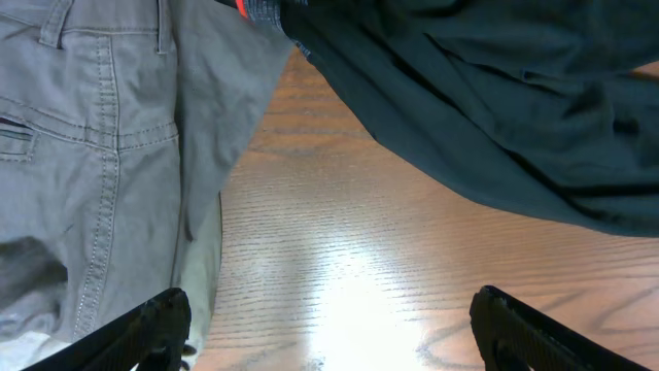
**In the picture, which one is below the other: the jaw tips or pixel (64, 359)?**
In the picture, pixel (64, 359) is below the jaw tips.

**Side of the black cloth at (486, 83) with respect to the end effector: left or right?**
To reach the black cloth at (486, 83), the hand has to go right.

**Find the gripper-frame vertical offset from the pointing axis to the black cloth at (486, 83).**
In the wrist camera image, the vertical offset of the black cloth at (486, 83) from the gripper's pointing line is 1.0 inches up.

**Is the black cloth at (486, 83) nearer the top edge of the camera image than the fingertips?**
Yes.

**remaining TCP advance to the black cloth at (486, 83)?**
The fingertips would draw even with the black cloth at (486, 83) after a forward move of 8.9 inches.

